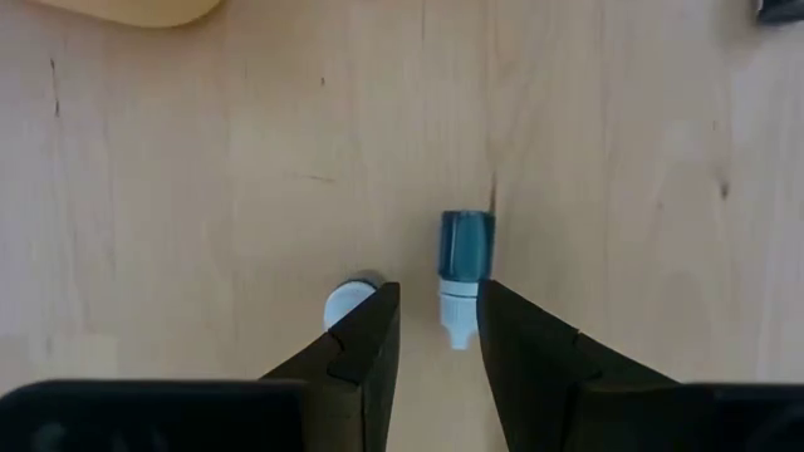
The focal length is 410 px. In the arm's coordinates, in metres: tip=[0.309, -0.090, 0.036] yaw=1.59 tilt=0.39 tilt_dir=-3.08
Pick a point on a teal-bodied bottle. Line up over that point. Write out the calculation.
Teal-bodied bottle: at (464, 256)
Where the gripper would land: (437, 290)
Offset right in the picture ≈ 0.009 m
Offset up in the picture ≈ 0.011 m
Picture right, in the arm's axes = (cos(yaw), sin(yaw)) = (cos(1.59), sin(1.59)) = (-0.019, 1.000)
Picture up, in the arm's axes = (-sin(yaw), cos(yaw)) = (-1.000, -0.019)
Move = offset right * picture right + offset up * picture up = 0.009 * (-0.019, 1.000) + 0.011 * (-1.000, -0.019) = (-0.011, 0.009) m
Goal = tip + move = (0.309, -0.090) + (-0.011, 0.009) = (0.298, -0.081) m
Distance to move = sqrt((-0.011)^2 + 0.009^2) = 0.014 m
Lined up to begin with (within 0.02 m)? 0.014 < 0.02, so yes
